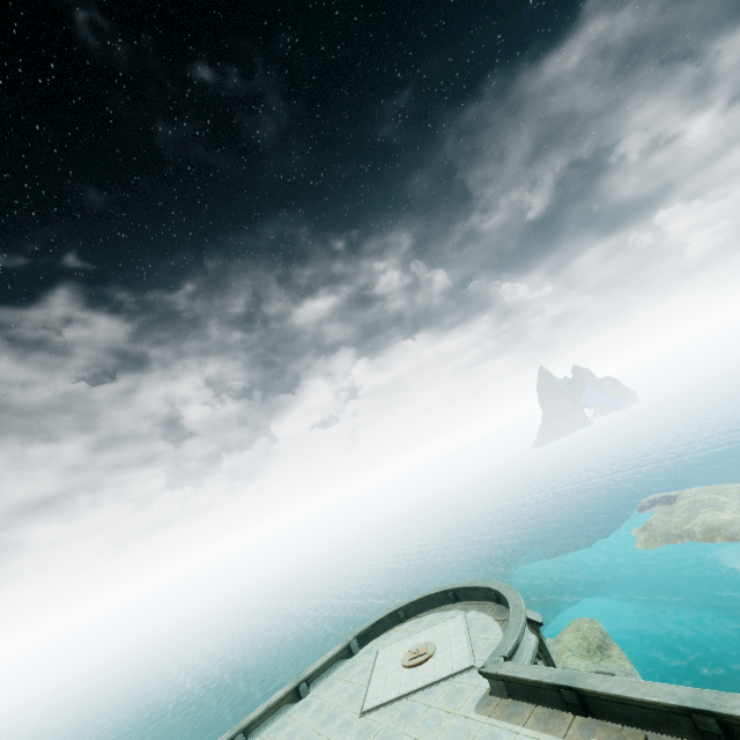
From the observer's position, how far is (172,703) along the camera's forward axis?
254 ft

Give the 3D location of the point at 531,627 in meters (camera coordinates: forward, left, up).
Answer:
(17.22, -7.51, -11.97)

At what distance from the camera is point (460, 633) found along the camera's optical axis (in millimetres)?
19625

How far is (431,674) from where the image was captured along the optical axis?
17.2 metres

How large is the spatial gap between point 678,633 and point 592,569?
14709mm

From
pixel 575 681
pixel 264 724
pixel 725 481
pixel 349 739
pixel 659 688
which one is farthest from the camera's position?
pixel 725 481

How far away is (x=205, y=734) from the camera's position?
57.1 m

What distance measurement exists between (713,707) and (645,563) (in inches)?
1594

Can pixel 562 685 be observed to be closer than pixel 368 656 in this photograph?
Yes

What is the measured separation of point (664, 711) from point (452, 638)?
37.2 feet

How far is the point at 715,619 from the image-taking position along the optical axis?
30.4 metres

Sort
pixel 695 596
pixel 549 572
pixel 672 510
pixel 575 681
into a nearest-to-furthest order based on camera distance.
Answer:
pixel 575 681 < pixel 695 596 < pixel 672 510 < pixel 549 572

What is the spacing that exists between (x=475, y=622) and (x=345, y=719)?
7.95m

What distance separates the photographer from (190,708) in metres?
75.5

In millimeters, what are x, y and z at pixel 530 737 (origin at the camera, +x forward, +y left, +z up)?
(11703, -5065, -11612)

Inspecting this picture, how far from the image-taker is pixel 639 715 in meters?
10.4

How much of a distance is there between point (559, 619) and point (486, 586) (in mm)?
24566

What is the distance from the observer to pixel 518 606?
1792 centimetres

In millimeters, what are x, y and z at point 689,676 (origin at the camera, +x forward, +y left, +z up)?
(28562, -24680, -23698)

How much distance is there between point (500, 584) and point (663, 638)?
22.6 m

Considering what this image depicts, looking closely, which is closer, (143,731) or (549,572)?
(549,572)

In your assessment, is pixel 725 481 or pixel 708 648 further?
pixel 725 481

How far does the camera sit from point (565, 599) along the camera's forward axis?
1778 inches
